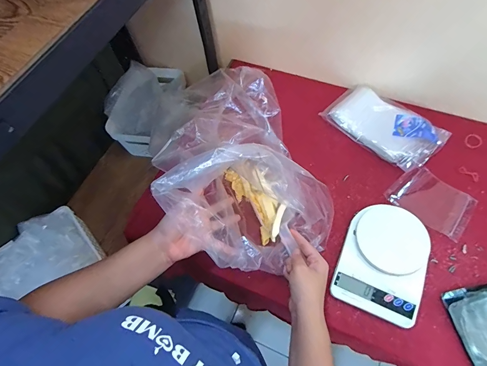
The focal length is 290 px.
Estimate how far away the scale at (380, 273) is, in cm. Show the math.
Endpoints: (403, 208), (369, 313)
Real size ≈ 18.0 cm
Apparent size = √((403 − 369)² + (313 − 208)²) = 110 px
Distance = focal length × real size / apparent size = 290 × 18.0 / 110 = 47.5 cm
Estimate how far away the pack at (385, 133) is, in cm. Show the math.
Endpoints: (336, 99), (433, 154)
Real size ≈ 23.0 cm
Apparent size = √((433 − 336)² + (154 − 99)²) = 112 px
Distance = focal length × real size / apparent size = 290 × 23.0 / 112 = 59.6 cm
